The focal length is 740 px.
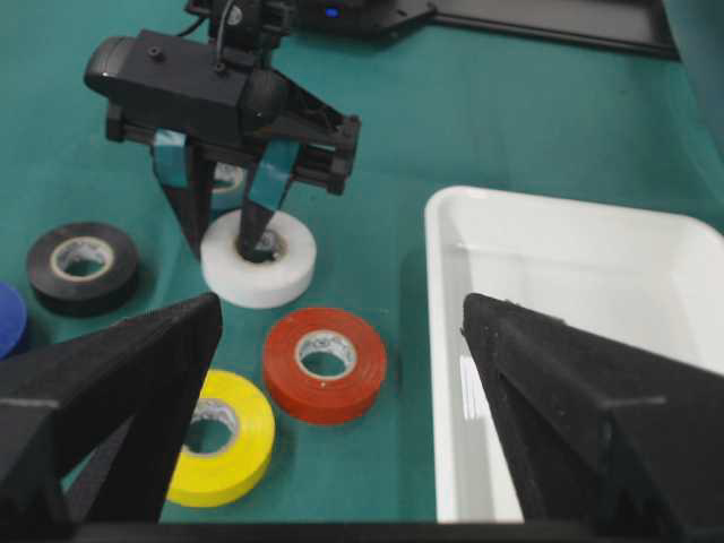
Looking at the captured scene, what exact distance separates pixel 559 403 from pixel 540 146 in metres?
0.550

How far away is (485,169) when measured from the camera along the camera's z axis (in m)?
0.590

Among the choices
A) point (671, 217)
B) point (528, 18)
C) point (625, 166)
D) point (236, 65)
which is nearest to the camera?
point (236, 65)

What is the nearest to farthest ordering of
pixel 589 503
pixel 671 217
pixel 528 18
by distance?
pixel 589 503 < pixel 671 217 < pixel 528 18

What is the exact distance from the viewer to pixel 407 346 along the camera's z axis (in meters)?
0.460

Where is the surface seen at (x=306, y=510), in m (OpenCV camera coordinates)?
(-0.027, 0.119, 0.380)

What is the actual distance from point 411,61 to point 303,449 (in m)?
0.412

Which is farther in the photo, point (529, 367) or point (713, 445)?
point (529, 367)

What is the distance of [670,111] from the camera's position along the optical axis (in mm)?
690

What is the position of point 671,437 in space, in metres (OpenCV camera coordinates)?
(0.034, 0.017, 0.080)

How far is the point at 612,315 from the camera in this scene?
0.502 m

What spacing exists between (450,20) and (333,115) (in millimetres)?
380

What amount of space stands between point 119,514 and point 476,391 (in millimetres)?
348

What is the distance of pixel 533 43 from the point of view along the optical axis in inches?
28.95

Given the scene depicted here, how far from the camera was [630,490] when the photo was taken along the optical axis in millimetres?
81

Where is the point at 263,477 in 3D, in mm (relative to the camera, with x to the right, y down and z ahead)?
(-50, 104, 389)

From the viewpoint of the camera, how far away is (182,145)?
0.399m

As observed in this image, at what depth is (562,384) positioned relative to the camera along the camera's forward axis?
10.0 centimetres

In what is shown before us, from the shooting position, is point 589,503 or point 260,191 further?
point 260,191

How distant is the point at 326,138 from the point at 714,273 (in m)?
0.289

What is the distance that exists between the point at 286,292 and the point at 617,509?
0.374 metres

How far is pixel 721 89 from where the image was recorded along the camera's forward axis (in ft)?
2.138

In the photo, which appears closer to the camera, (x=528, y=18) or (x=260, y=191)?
(x=260, y=191)
